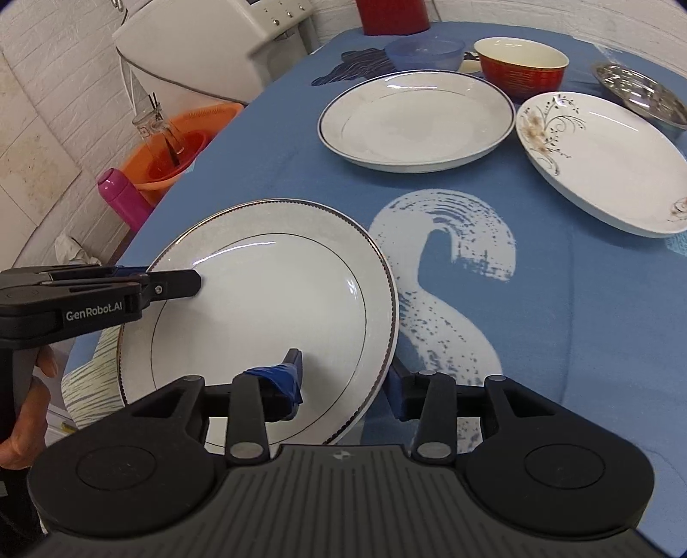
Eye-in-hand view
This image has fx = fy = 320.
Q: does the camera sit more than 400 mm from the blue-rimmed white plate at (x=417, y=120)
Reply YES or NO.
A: NO
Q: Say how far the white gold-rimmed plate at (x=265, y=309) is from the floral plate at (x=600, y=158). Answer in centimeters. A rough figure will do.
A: 30 cm
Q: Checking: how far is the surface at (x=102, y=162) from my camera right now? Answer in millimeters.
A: 677 mm
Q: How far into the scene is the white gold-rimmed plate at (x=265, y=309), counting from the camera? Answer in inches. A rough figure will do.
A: 7 in
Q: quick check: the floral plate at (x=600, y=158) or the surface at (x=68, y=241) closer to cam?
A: the floral plate at (x=600, y=158)
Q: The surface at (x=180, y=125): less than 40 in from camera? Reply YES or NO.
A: YES
